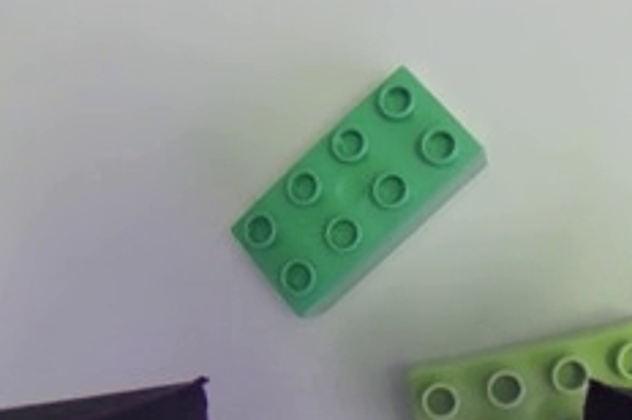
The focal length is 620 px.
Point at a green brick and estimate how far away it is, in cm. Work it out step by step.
Pixel: (393, 159)
Endpoints: (266, 277), (446, 110)
Size in the image = sqrt((446 - 266)^2 + (277 - 110)^2) = 246 px
True size ≈ 6.2 cm
Distance from the camera = focal length * true size / size in the image = 620 * 6.2 / 246 = 15.6 cm
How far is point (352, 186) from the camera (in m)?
0.15
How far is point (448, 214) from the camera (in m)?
0.17
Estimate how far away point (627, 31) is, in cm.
16.2
